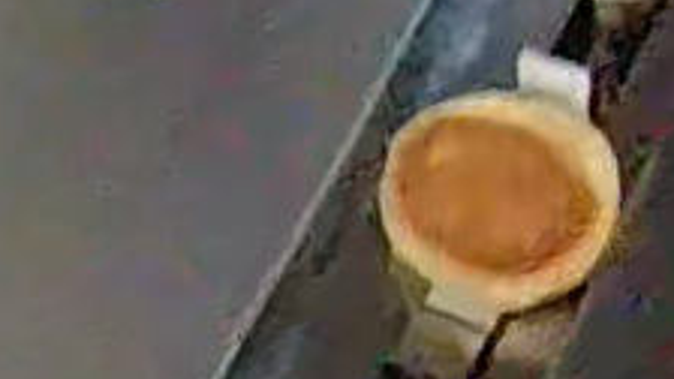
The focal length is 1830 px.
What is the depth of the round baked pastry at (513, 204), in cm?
65.4
